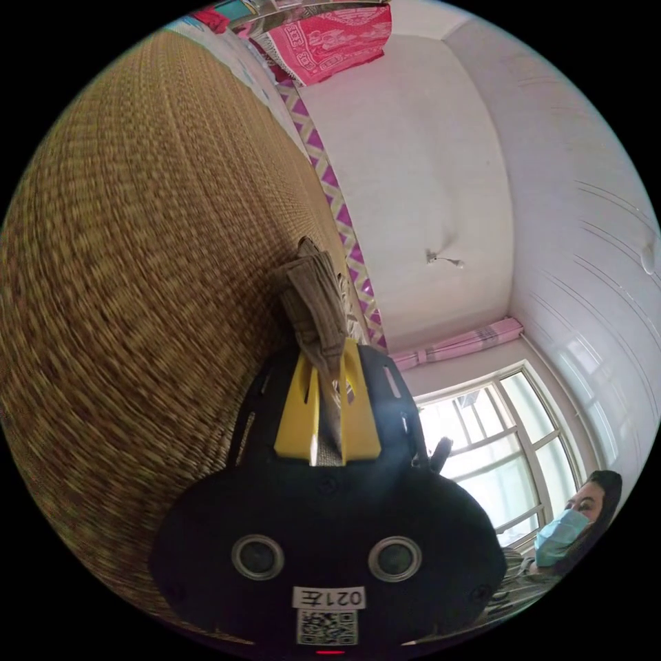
camera-to-pixel (x=392, y=328) distance (feet): 10
depth at pixel (x=281, y=247) (feet): 1
depth reading for pixel (x=363, y=276) (feet): 8
more distant of pixel (x=437, y=364) / pixel (x=368, y=255): pixel (x=437, y=364)
depth difference (pixel (x=492, y=333) farther than pixel (x=208, y=219)) (feet): 8
distance from pixel (x=208, y=219) to pixel (x=437, y=364) (feet): 11
